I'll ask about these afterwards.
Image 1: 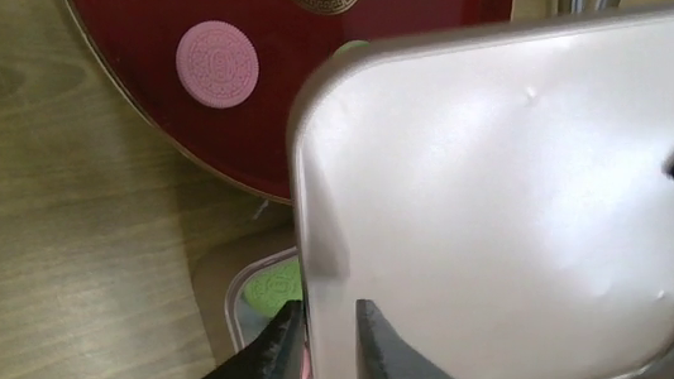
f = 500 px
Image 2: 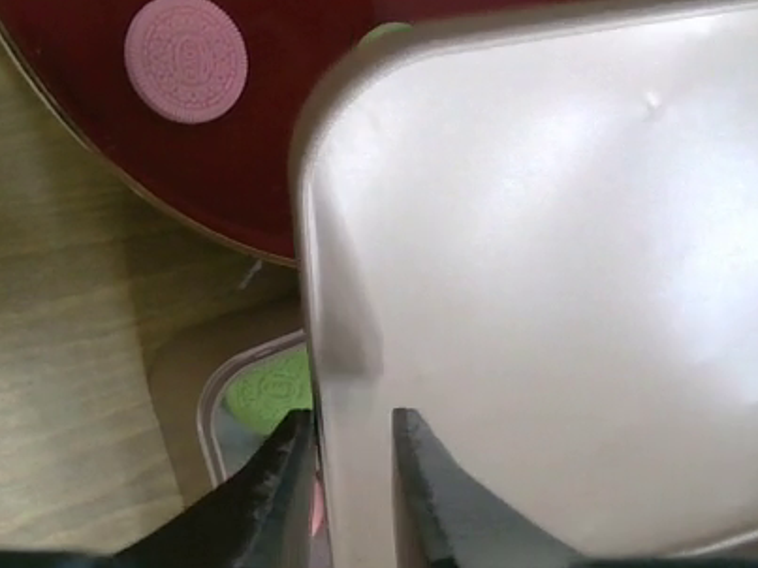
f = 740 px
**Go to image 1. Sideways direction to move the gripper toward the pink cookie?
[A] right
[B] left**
[B]

